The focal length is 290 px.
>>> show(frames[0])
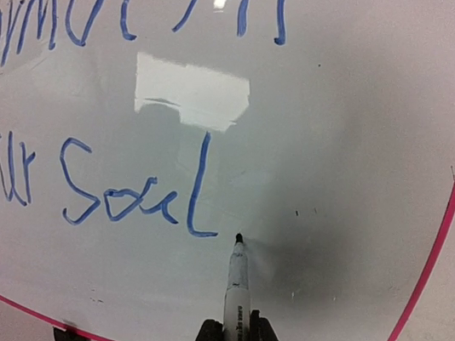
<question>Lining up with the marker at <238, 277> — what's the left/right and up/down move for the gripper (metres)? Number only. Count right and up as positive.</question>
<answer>[0.000, 0.003]</answer>
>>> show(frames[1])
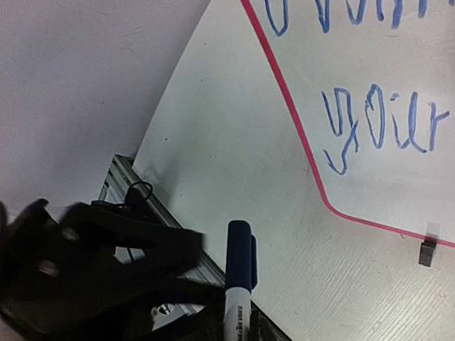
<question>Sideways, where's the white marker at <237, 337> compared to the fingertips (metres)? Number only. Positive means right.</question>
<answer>-0.001</answer>
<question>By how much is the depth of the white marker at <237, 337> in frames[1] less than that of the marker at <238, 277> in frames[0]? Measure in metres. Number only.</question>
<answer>0.027</answer>
